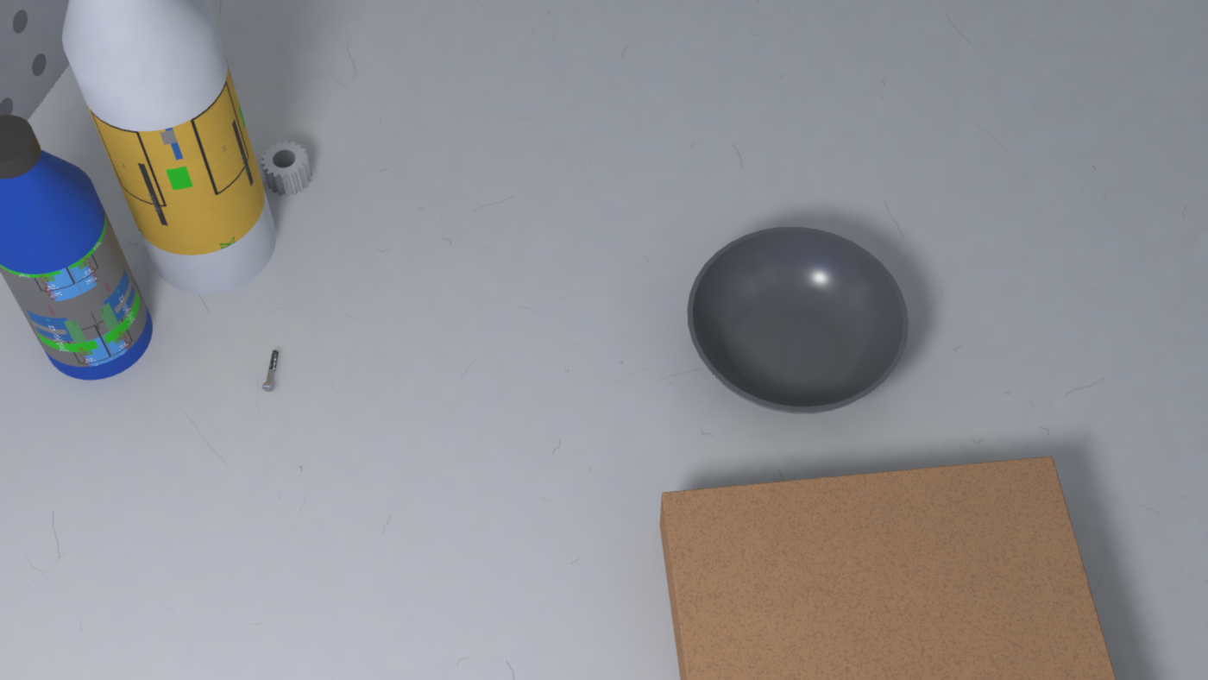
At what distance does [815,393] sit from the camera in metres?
0.913

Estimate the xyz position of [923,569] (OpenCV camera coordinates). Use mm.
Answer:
(162, 116, 817)

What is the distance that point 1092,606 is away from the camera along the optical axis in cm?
80.6

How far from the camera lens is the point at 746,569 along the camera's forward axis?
0.817 metres

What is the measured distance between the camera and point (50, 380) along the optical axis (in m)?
0.925

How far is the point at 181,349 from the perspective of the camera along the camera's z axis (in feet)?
3.071

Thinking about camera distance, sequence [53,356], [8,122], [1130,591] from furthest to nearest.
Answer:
[53,356] → [1130,591] → [8,122]

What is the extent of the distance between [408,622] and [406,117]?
13.53 inches

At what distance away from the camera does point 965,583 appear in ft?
2.666

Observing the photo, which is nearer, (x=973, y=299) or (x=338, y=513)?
(x=338, y=513)

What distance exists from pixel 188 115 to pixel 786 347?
35.6 cm

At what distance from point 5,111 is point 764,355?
2.400 feet

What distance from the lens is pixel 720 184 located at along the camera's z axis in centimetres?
100.0

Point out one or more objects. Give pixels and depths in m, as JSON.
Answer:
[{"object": "bolt", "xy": [271, 373], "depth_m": 0.921}, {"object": "bottle", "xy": [66, 261], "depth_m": 0.834}]

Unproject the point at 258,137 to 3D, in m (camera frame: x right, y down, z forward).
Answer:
(-0.219, -0.128, 1.020)

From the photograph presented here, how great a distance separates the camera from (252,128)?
1024mm

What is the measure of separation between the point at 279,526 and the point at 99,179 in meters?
0.275

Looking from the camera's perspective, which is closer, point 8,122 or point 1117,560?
point 8,122
